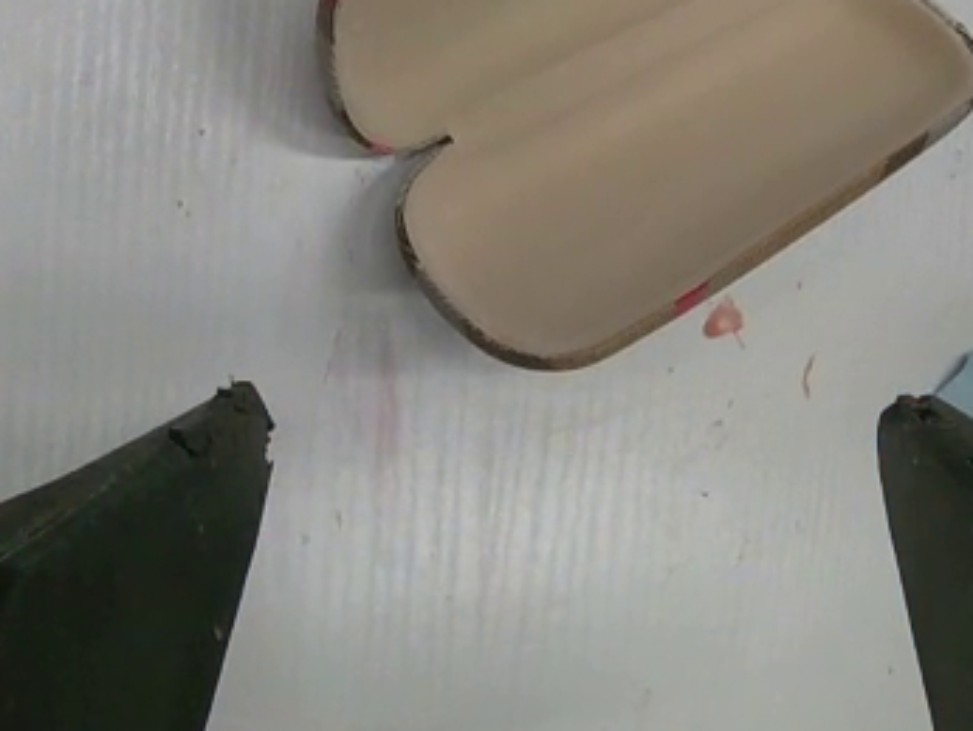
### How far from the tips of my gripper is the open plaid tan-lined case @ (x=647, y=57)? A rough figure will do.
Something like 149 millimetres.

